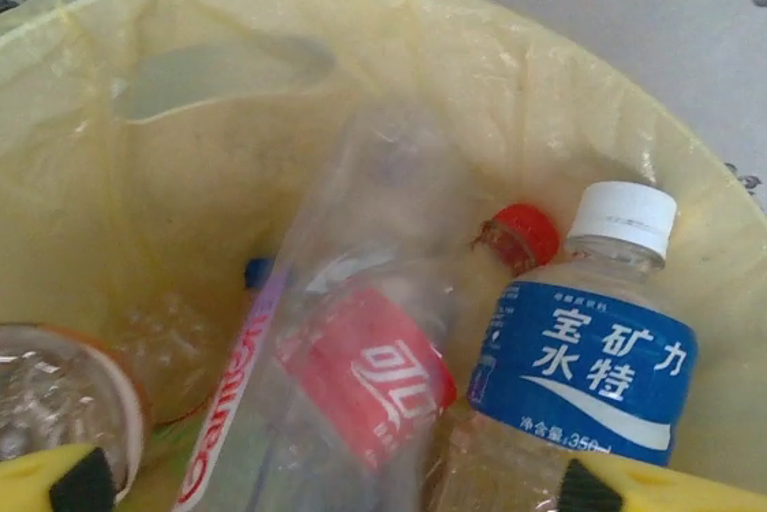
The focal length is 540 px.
From fingertips to the blue-labelled bottle at pixel (598,370), what's the distance? Roughly is fine. Approx. 0.10 m
